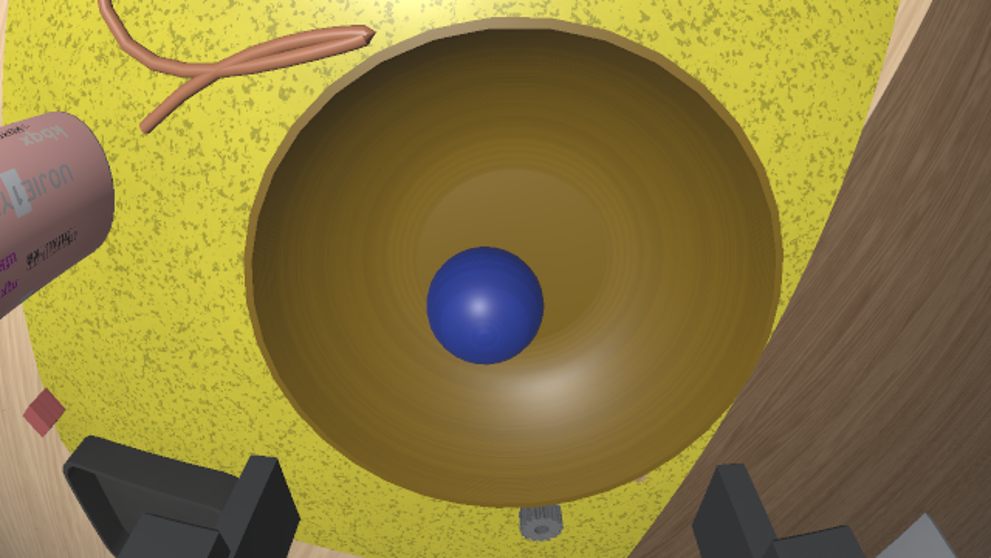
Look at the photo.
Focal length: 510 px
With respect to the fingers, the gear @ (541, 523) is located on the right.
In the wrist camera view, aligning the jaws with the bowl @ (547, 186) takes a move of 1.7 cm right and 2.8 cm up.
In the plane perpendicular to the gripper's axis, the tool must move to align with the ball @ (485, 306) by 0.5 cm left and 0.0 cm up.
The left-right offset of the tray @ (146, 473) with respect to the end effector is 21.6 cm left.
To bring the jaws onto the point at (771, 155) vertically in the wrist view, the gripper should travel 4.4 cm up.
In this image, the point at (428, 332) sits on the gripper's left.
